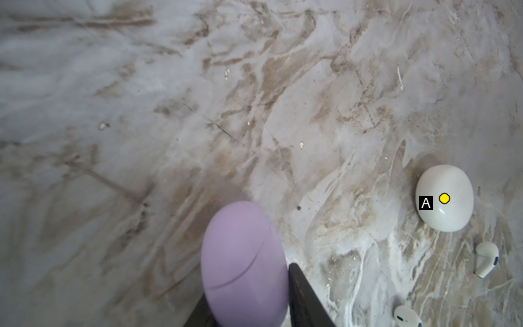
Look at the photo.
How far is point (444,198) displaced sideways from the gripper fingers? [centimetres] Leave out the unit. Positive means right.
14.1
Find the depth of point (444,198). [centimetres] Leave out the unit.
13.7
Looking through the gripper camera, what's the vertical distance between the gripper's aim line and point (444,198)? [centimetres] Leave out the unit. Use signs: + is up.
1.0
